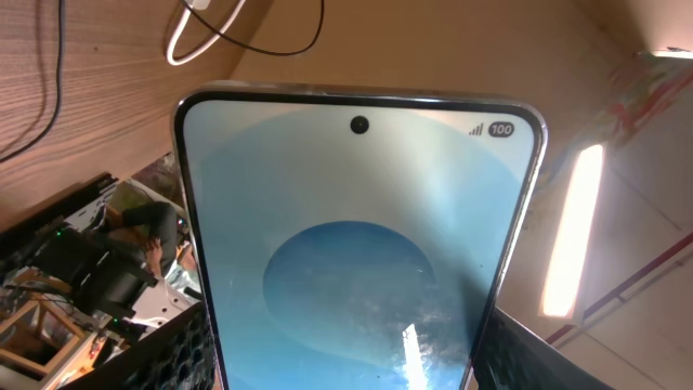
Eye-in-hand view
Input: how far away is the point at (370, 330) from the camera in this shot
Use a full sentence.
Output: The distance from the camera to the point at (370, 330) is 91 mm.
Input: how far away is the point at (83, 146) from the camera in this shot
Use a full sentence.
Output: Looking through the camera, the point at (83, 146) is about 458 mm away.
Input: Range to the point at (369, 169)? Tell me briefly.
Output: The point at (369, 169) sits 73 mm from the camera.
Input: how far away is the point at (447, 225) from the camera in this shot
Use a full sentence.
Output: The range from the camera to the point at (447, 225) is 78 mm.
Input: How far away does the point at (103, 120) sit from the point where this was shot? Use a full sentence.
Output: The distance between the lens and the point at (103, 120) is 461 mm.
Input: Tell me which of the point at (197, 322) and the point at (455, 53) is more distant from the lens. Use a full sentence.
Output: Of the point at (197, 322) and the point at (455, 53), the one with the larger depth is the point at (455, 53).
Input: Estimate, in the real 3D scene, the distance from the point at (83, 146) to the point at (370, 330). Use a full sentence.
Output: The direct distance between the point at (83, 146) and the point at (370, 330) works out to 519 mm.
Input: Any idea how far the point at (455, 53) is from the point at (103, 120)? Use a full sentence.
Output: Measured in 3D, the distance from the point at (455, 53) to the point at (103, 120) is 719 mm.
